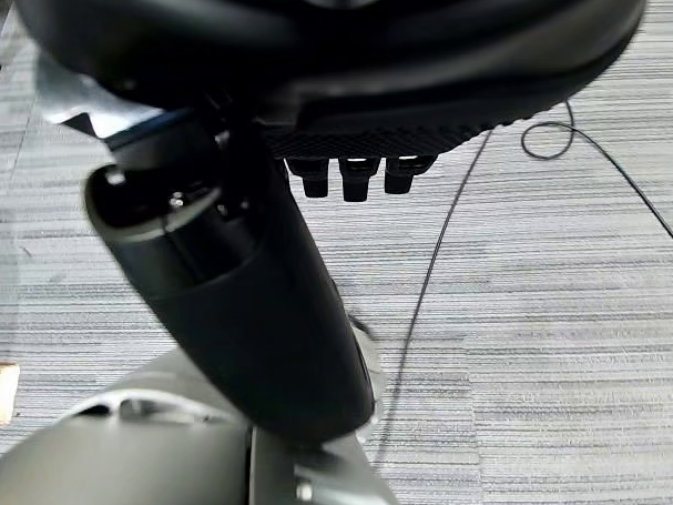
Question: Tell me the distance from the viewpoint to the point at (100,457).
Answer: 0.082 m

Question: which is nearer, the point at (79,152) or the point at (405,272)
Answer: The point at (405,272)

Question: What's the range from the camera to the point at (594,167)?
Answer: 0.695 m

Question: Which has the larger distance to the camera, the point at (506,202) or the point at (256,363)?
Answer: The point at (506,202)

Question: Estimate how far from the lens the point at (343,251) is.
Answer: 0.706 m

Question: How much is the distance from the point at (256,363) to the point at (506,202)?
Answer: 0.741 m

